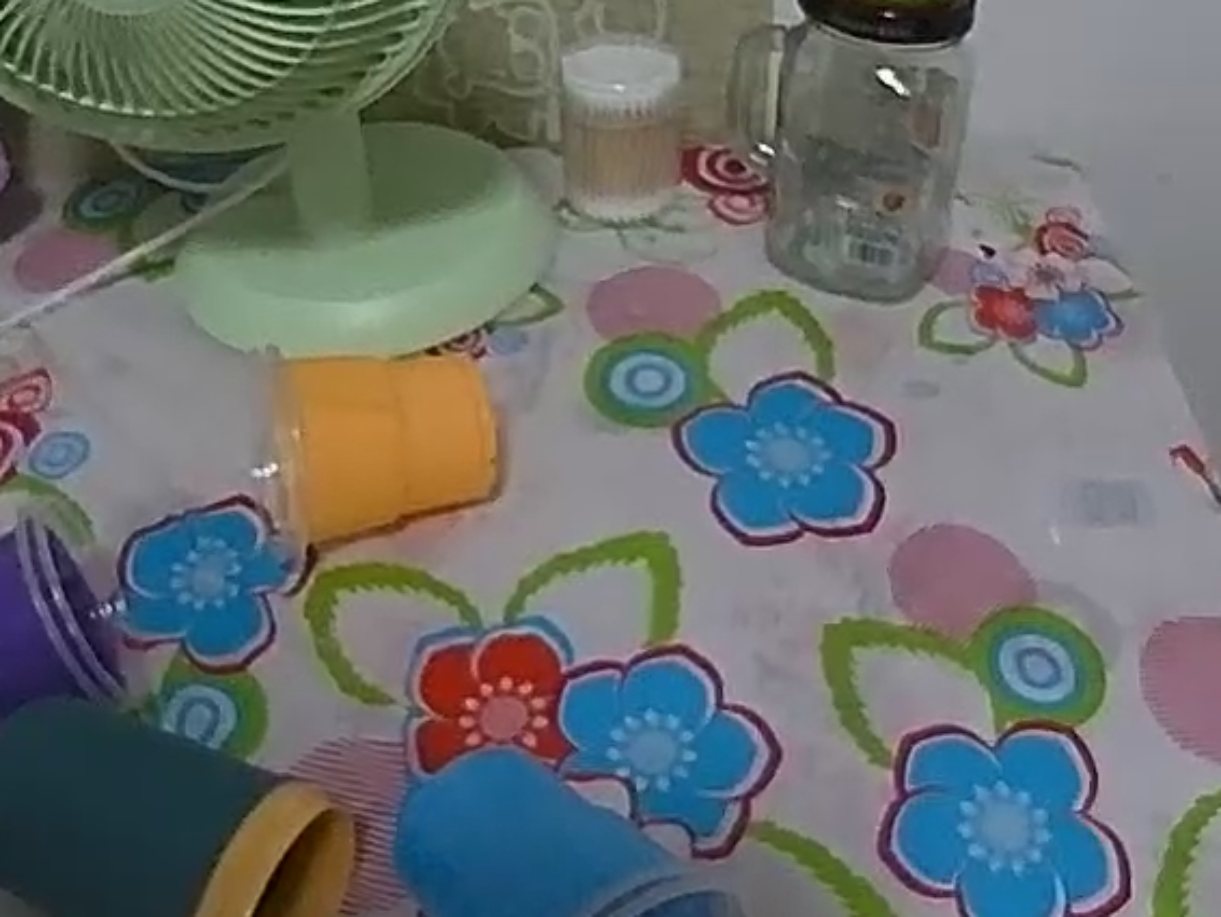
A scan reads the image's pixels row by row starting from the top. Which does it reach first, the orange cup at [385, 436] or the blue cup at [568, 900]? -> the orange cup
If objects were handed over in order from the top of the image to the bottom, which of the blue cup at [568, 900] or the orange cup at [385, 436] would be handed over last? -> the blue cup
